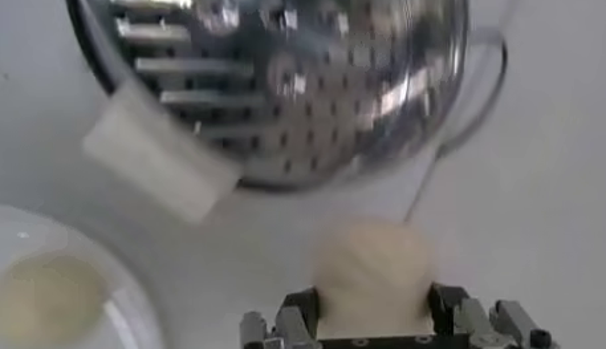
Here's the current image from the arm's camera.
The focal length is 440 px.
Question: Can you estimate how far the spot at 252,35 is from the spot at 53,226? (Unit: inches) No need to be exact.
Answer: approx. 10 inches

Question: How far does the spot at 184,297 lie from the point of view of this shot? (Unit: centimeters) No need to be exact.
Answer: approx. 47 centimeters

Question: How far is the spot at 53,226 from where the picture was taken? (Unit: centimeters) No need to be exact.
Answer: approx. 41 centimeters

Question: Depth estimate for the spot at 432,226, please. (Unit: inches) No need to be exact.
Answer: approx. 22 inches

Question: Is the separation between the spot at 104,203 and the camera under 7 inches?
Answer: no

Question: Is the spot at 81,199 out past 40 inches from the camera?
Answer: no

